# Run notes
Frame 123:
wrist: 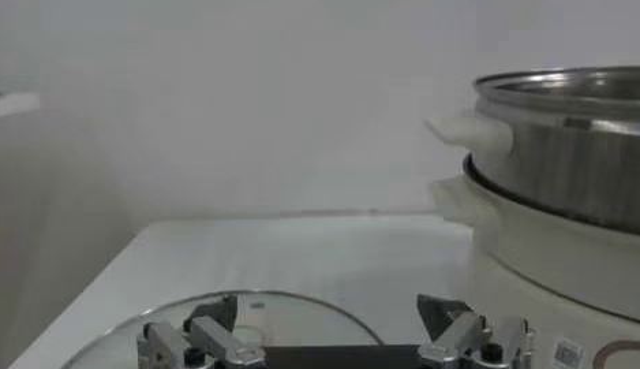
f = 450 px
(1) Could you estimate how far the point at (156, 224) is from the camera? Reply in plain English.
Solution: Approximately 67.5 cm.
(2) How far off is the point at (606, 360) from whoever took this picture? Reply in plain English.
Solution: 27.8 cm or so.
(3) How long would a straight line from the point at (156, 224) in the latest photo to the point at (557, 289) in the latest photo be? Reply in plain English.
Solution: About 55.6 cm apart.
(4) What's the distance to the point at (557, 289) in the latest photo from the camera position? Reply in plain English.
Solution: About 29.6 cm.
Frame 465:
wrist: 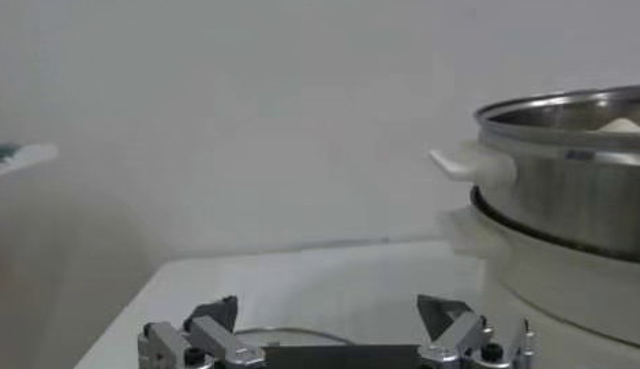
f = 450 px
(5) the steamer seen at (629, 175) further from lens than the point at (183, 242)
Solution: no
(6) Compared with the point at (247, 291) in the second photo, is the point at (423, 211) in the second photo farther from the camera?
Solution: yes
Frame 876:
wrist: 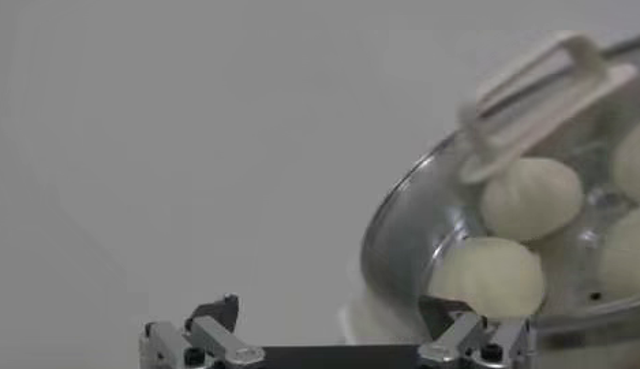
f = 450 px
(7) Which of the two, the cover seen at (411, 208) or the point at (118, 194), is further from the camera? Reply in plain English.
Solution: The point at (118, 194) is further away.
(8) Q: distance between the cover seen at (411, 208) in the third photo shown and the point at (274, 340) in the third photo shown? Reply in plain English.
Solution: Estimated: 35.0 cm.
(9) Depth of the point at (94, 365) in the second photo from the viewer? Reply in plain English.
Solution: Depth: 44.9 cm.
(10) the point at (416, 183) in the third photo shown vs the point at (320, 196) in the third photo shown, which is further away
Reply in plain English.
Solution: It would be the point at (320, 196) in the third photo shown.
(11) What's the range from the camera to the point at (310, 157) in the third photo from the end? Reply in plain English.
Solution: The camera is 67.1 cm from the point at (310, 157) in the third photo from the end.
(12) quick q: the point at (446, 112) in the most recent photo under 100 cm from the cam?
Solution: yes
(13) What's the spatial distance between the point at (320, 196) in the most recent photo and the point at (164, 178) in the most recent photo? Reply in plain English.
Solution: It comes to 19.9 cm.
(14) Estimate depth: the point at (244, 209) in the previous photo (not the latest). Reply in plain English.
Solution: 68.7 cm, roughly.
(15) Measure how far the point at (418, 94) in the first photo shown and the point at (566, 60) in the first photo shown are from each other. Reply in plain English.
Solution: About 20.6 cm, straight-line.
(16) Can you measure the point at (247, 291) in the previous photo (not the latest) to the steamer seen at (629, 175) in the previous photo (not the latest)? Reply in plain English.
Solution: 44.5 cm or so.
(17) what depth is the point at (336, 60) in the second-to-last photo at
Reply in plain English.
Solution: I'd estimate 62.9 cm.
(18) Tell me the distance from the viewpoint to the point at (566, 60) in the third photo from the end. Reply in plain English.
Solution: 62.8 cm or so.
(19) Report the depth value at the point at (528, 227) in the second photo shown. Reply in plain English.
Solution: It's about 30.7 cm away.
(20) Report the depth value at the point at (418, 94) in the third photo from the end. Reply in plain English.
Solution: 64.3 cm, roughly.
